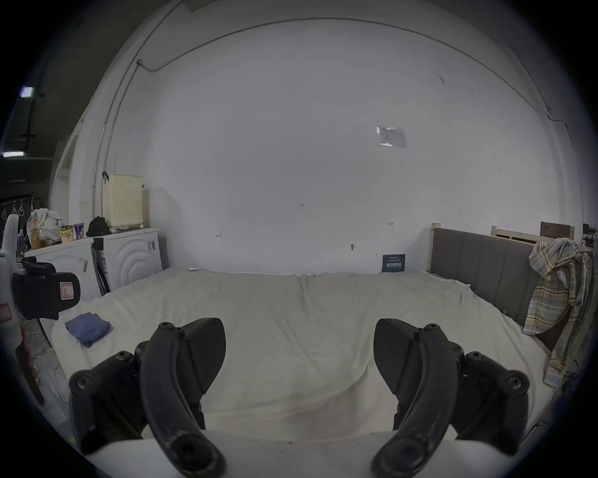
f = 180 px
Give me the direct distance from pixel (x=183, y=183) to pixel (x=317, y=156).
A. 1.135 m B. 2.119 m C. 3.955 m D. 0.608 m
A.
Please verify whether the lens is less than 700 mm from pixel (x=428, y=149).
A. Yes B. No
B.
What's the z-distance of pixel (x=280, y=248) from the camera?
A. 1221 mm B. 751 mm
A.
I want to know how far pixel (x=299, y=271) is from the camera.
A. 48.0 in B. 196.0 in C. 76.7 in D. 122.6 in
A.
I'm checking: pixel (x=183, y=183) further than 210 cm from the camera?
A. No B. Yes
A.
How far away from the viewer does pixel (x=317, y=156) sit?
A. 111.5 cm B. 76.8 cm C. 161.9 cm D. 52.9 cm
A.
